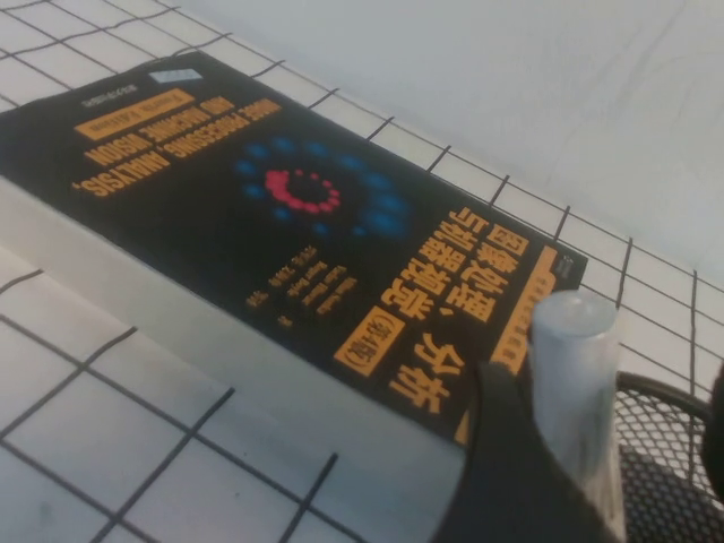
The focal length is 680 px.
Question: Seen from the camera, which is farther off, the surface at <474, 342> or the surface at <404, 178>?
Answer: The surface at <404, 178>.

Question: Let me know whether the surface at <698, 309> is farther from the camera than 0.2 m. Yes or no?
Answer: Yes.

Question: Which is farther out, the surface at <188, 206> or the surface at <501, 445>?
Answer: The surface at <188, 206>.

